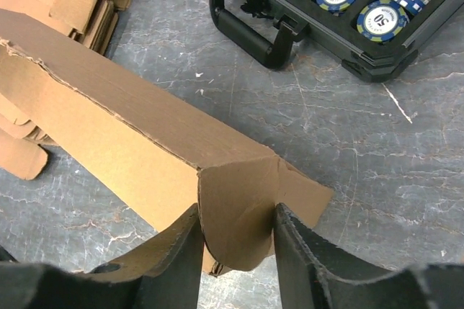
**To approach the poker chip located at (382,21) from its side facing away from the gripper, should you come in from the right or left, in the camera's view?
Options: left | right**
right

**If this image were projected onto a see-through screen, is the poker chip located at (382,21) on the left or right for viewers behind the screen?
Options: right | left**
left

